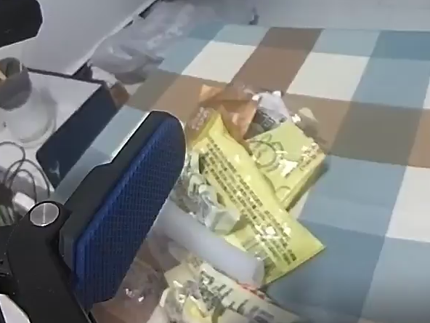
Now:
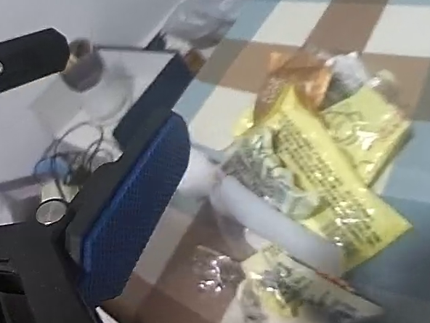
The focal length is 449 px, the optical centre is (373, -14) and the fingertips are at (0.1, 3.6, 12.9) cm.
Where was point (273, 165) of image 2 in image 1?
[199, 182]
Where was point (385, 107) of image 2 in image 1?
[304, 140]
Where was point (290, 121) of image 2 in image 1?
[217, 146]
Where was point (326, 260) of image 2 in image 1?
[246, 272]
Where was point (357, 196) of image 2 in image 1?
[276, 217]
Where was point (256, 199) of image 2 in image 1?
[182, 214]
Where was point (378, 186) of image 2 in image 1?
[294, 210]
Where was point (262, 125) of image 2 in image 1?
[190, 148]
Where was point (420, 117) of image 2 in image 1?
[336, 152]
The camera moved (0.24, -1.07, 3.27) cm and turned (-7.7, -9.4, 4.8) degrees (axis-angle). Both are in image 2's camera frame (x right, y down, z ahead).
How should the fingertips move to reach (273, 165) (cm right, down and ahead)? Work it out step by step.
In image 1: (199, 182)
Lens distortion: too large to triangulate
Depth ≈ 25.0 cm
Right of the camera ≈ -6.0 cm
Down from the camera ≈ 10.7 cm
From the fingertips = (right, down, depth) − fingertips = (-6.0, 10.7, 25.0) − (0.1, 3.6, 12.9) = (-6.1, 7.1, 12.1) cm
Between the fingers? no
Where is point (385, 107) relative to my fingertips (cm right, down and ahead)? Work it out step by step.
In image 1: (304, 140)
Lens distortion: too large to triangulate
Depth ≈ 28.4 cm
Right of the camera ≈ 0.8 cm
Down from the camera ≈ 7.8 cm
From the fingertips = (right, down, depth) − fingertips = (0.8, 7.8, 28.4) − (0.1, 3.6, 12.9) = (0.7, 4.2, 15.5) cm
Between the fingers? no
